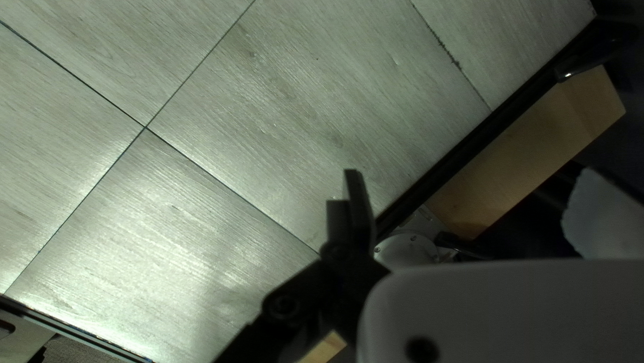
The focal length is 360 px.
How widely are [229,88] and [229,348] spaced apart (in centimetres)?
35.8

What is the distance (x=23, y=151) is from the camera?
40.0 centimetres

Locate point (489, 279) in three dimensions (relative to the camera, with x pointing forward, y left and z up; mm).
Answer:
(79, -38, -22)

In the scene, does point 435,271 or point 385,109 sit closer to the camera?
point 435,271

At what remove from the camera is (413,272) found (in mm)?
82

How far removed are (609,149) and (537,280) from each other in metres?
0.718

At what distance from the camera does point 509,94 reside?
0.473m

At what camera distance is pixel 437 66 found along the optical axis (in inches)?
17.32

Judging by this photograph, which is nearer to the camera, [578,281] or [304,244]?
[578,281]

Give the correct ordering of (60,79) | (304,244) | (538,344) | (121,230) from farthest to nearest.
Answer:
(304,244) → (121,230) → (60,79) → (538,344)

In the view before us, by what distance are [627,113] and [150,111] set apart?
65.7cm

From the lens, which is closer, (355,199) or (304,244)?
(355,199)

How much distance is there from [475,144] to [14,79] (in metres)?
0.536

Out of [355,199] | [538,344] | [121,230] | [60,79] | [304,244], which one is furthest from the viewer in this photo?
[304,244]

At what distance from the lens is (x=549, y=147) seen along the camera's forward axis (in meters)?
0.521

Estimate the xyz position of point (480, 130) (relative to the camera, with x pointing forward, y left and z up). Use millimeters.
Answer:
(480, -217, 64)

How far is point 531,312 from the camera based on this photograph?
0.072 metres

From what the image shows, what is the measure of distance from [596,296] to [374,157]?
40.8cm

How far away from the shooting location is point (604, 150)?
2.084 feet

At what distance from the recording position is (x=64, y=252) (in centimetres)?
46.2

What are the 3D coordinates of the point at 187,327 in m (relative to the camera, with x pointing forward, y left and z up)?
(0.551, 0.198, -0.225)

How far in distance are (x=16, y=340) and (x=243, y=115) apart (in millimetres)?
783

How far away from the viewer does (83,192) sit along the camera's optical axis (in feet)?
1.417
